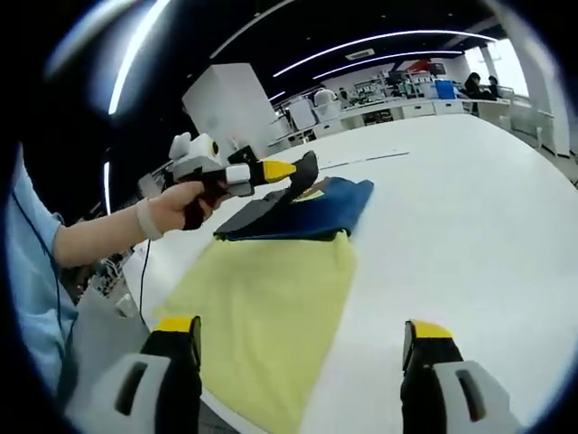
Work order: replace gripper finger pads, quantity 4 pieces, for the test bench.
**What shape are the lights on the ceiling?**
Long, thin lines

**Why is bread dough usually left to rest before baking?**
Resting gives the yeast time to make the dough rise.

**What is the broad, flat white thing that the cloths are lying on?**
A table

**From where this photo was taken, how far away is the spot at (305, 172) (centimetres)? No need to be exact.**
26

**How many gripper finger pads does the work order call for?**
The work order calls for 4 pieces.

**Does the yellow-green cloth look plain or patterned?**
Plain

